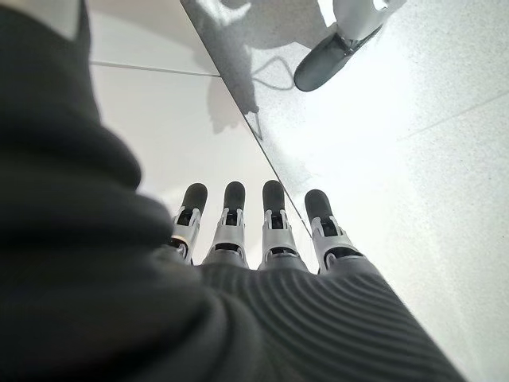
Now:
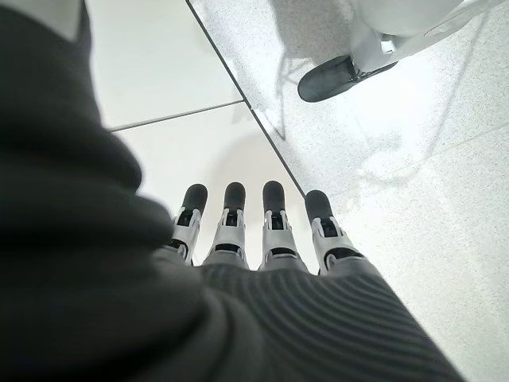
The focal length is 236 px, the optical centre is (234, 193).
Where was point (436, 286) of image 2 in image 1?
[399, 267]
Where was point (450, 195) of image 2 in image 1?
[413, 179]
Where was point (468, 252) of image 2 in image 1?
[428, 234]
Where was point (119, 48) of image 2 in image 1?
out of view
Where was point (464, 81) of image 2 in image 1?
[429, 69]
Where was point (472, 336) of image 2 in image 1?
[432, 316]
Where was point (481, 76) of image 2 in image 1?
[444, 65]
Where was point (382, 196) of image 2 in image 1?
[352, 180]
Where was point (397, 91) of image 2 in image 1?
[367, 77]
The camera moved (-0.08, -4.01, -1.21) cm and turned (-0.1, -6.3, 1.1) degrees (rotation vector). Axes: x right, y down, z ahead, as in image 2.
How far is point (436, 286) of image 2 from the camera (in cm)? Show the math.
Same point in image 1: (399, 267)
Lens distortion: small
Without the rotation = (399, 267) rotated by (0.1, 6.3, -1.1) degrees = (443, 269)
Disparity in y = 269 - 286 = -17 px
Pixels from centre = 269 - 193 = 76 px
Depth = (focal length * move down - pixels from centre * move ahead) / disparity = (236 * (-4.01) - 76 * (-1.21)) / (-17) = (-946.36 - (-91.96)) / (-17) = -854.4 / (-17) = 50.3 cm
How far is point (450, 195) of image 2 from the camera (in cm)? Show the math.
Same point in image 1: (413, 179)
Lens distortion: small
Without the rotation = (413, 179) rotated by (0.1, 6.3, -1.1) degrees = (457, 173)
Disparity in y = 173 - 195 = -22 px
Pixels from centre = 173 - 193 = -20 px
Depth = (focal length * move down - pixels from centre * move ahead) / disparity = (236 * (-4.01) - (-20) * (-1.21)) / (-22) = (-946.36 - 24.2) / (-22) = -970.56 / (-22) = 44.1 cm
